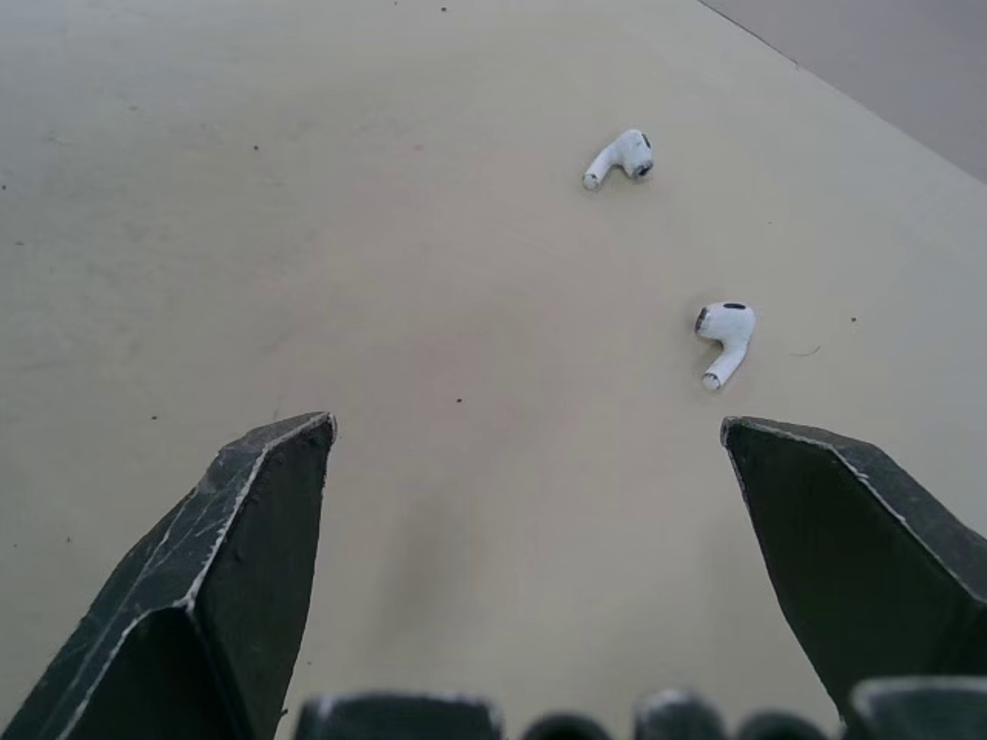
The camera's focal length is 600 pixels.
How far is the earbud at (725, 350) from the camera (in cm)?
18.2
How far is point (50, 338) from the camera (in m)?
0.144
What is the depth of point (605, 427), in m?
0.159
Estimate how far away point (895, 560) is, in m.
0.065
